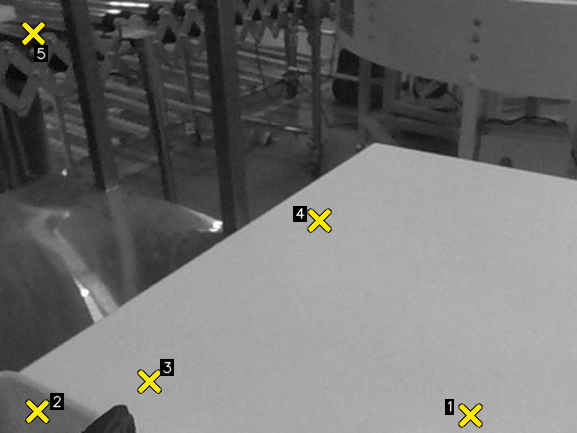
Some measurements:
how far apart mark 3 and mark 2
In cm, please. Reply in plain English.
Estimated: 16.4 cm.
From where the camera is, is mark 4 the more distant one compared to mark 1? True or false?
True
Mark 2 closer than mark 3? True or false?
True
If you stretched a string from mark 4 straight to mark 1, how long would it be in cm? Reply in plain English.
That's roughly 34.3 cm.
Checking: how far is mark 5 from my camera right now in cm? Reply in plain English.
Around 160.7 cm.
